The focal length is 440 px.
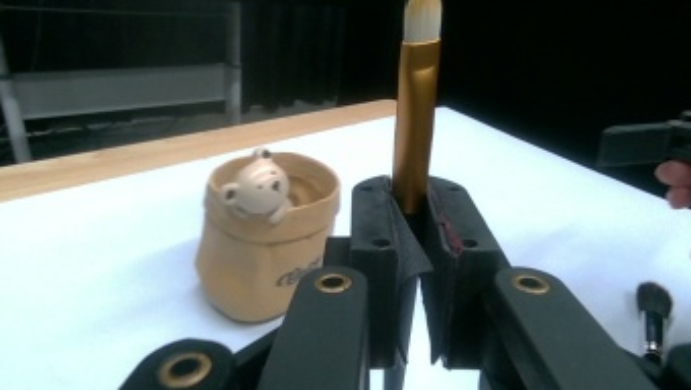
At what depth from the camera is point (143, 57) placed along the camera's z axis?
1.620 meters

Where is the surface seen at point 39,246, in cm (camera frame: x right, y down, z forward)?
(-20.1, 3.4, 29.7)

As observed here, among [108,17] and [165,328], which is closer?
[165,328]

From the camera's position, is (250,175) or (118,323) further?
(118,323)

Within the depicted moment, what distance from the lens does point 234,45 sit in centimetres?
171.1

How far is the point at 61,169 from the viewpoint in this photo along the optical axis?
41.6 centimetres

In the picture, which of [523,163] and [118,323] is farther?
[523,163]

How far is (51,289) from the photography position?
267mm

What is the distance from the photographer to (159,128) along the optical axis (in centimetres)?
207.9

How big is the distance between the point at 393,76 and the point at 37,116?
46.93 inches

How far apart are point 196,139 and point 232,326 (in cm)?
30.5

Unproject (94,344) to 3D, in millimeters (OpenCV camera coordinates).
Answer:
(-133, 79, 239)

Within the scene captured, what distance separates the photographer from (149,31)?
1.594 metres

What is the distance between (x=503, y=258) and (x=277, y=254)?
17.6 centimetres

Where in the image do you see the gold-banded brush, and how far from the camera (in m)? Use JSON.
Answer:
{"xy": [417, 100], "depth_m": 0.093}

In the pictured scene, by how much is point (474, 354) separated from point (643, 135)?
0.245 meters

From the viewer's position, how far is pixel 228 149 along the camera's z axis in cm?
49.4

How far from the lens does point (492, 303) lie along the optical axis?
0.071 m
